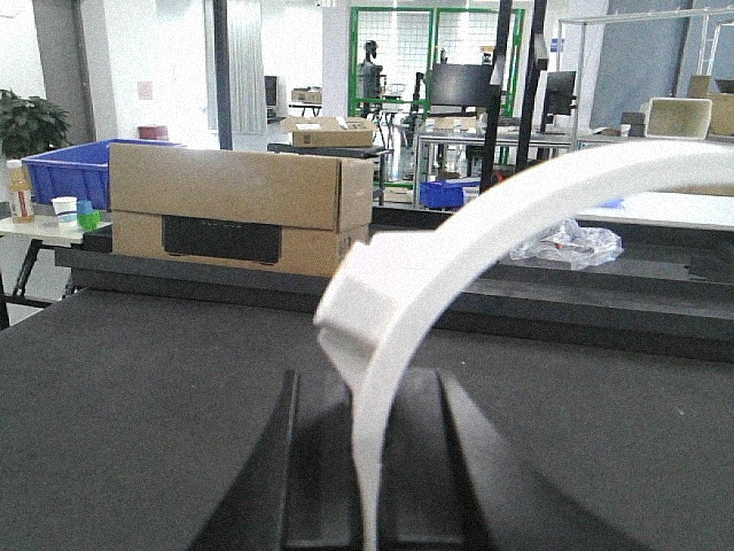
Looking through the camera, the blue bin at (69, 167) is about 170 cm away.
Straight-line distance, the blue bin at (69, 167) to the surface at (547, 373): 151 cm.
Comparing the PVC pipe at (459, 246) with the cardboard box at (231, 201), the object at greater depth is the cardboard box.
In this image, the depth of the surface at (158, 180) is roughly 106 cm.
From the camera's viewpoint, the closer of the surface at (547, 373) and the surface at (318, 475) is the surface at (318, 475).
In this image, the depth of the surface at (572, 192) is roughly 9 cm.
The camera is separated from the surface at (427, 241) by 9 cm.
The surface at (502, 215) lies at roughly 9 cm from the camera.
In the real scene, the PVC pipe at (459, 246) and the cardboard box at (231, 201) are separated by 99 cm, point to point.
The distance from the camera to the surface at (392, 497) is 8 cm.
